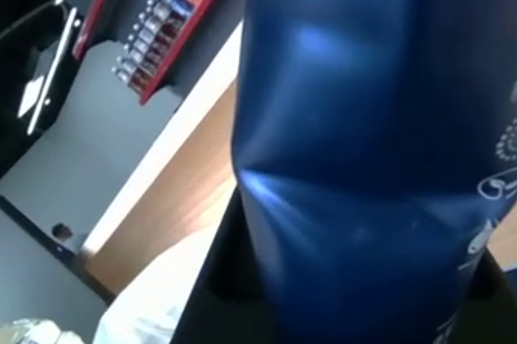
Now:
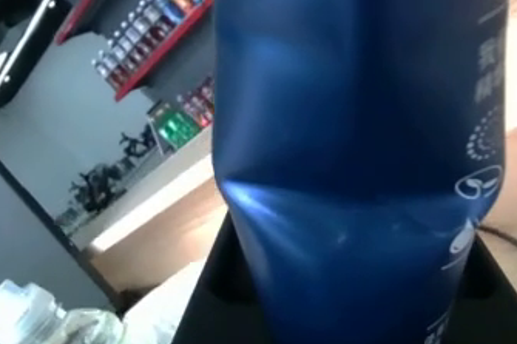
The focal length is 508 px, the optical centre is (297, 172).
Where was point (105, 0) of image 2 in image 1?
[116, 6]
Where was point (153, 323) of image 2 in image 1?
[135, 324]
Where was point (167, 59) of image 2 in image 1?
[184, 55]
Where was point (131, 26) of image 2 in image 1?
[144, 28]
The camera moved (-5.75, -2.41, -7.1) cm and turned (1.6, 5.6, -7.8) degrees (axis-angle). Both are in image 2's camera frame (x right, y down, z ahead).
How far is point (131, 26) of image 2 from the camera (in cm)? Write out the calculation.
In image 1: (144, 28)
Lens distortion: small
Corrected for the turn = (144, 28) rotated by (-1.6, -5.6, 7.8) degrees = (111, 15)
Parallax in x = 111 − 131 = -20 px
Pixels from centre = 111 − 297 = -186 px
Depth = (focal length × move right − pixels from centre × move ahead) ÷ parallax = (508 × (-5.75) − (-186) × (-7.1)) ÷ (-20) = (-2921 − 1320.6) ÷ (-20) = -4241.6 ÷ (-20) = 212.1 cm
